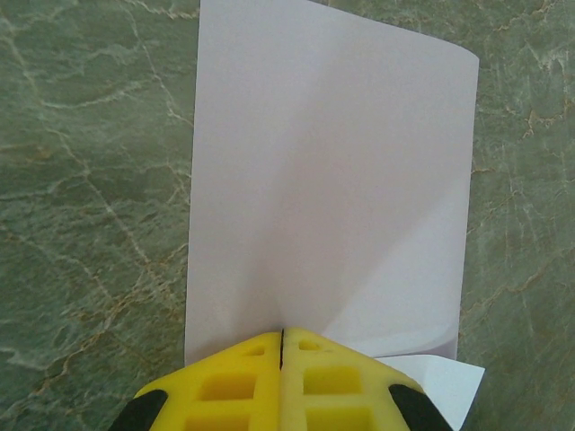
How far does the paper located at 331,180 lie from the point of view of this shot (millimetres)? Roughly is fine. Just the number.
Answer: 98
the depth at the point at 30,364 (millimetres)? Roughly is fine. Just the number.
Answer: 66
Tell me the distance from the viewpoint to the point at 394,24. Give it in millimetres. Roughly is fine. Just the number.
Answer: 108
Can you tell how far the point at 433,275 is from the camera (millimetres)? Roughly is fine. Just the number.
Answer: 121
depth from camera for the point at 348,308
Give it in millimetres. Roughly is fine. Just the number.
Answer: 103
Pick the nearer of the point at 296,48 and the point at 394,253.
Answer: point at 296,48
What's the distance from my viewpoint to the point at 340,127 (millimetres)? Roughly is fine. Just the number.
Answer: 99
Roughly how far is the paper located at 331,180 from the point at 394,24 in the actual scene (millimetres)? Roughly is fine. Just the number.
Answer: 54
